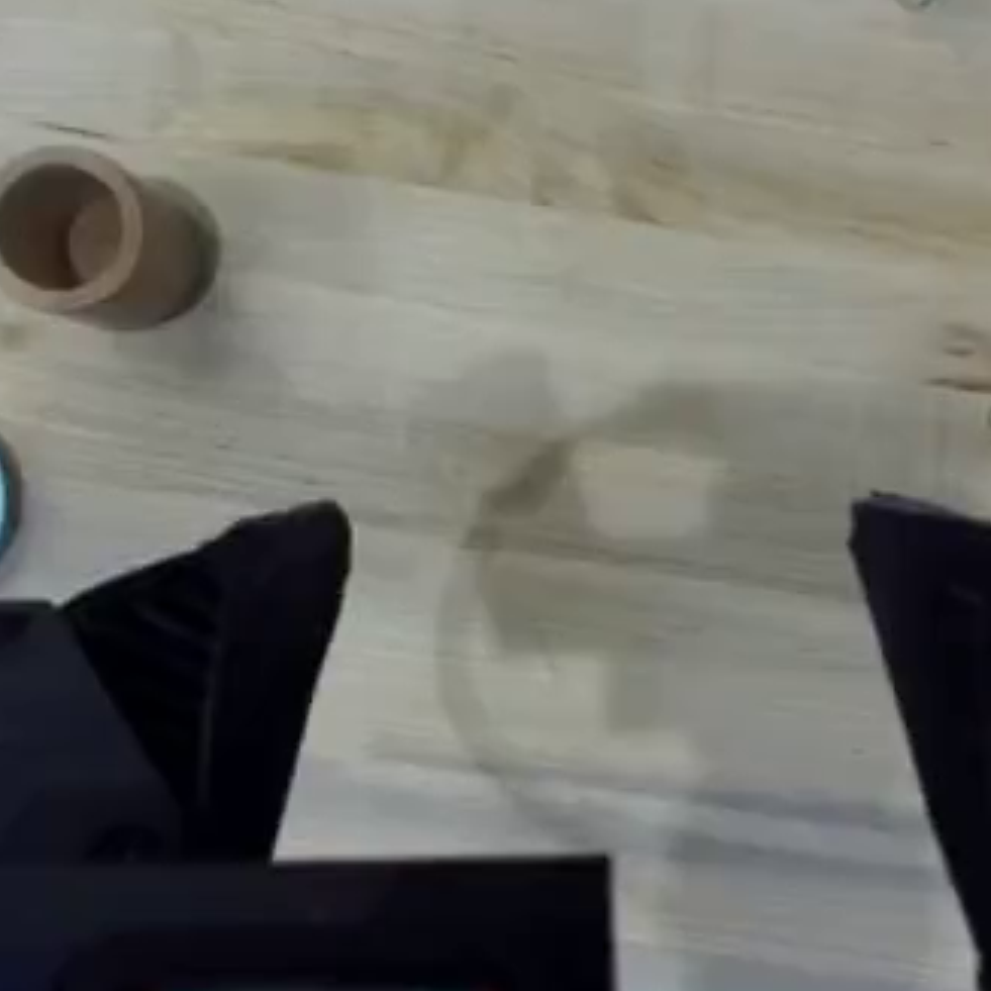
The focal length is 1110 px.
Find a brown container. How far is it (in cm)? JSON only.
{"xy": [89, 243], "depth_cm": 42.3}
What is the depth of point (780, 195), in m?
0.444
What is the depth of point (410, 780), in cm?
43.7
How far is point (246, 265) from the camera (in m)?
0.438
